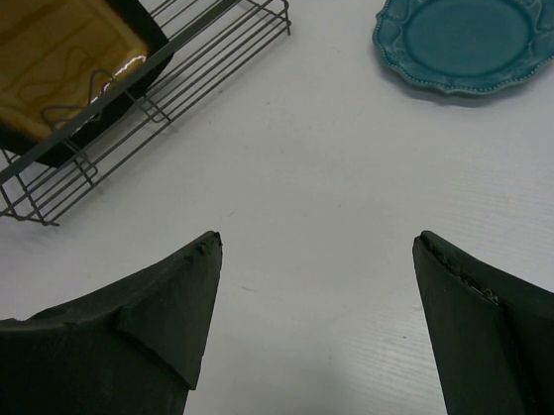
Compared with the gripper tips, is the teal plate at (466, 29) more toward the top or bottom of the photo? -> top
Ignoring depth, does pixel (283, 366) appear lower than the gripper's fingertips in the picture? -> yes
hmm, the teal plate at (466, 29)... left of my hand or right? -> right
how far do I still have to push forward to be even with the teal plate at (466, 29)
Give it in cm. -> 33.3
